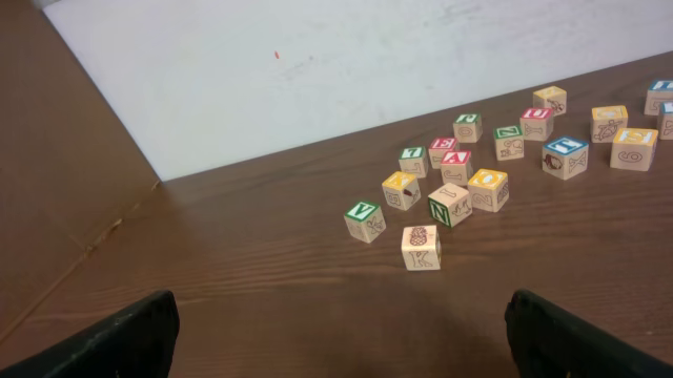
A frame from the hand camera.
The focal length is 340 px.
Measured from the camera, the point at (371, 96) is 0.590 m away.
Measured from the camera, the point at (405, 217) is 0.380 m away.
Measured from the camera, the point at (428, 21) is 0.519 m away.
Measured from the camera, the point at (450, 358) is 0.239 m away.
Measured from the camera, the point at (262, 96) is 0.611 m away.
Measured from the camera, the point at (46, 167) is 0.523 m away.
